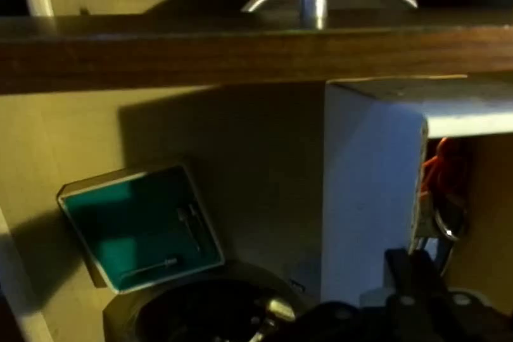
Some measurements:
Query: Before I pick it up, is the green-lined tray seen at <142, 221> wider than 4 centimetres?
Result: yes
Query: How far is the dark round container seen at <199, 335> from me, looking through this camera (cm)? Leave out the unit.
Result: 31.4
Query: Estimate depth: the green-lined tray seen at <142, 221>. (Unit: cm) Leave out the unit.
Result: 27.8
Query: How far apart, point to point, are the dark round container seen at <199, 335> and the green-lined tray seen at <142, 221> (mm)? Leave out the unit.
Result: 88
